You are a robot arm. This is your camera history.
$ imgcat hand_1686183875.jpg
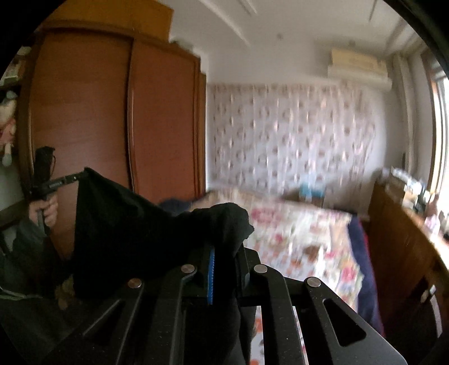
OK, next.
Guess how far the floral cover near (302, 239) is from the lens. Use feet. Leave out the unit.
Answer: 3.5
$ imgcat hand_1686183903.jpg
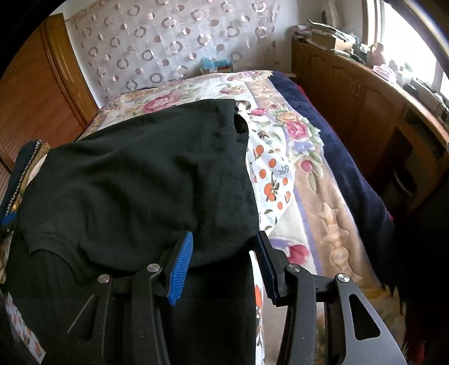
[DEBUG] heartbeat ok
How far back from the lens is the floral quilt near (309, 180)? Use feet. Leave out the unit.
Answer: 1.6
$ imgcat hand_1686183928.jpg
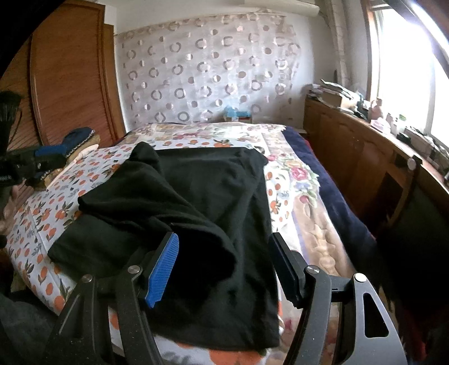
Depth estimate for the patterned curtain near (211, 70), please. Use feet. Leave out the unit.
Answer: 5.5
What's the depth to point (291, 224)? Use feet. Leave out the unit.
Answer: 1.7
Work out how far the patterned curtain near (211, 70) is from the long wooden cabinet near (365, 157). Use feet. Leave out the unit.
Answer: 5.9
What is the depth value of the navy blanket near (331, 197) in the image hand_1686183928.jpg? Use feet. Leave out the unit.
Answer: 2.1
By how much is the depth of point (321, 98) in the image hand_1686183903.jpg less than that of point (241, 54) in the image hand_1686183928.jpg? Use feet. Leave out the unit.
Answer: 1.1
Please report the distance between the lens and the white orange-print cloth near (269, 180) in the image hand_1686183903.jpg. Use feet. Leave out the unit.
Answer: 1.3
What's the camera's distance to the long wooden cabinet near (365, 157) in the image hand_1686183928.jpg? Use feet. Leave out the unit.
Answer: 3.1
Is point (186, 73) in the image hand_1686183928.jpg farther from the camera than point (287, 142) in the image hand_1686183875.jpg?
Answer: No.
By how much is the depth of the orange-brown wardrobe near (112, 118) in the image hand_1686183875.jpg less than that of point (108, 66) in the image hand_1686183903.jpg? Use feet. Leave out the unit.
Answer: 1.4
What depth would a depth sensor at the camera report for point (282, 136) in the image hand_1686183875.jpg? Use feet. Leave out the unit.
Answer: 6.6
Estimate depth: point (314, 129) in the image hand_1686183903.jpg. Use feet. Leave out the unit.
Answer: 2.1
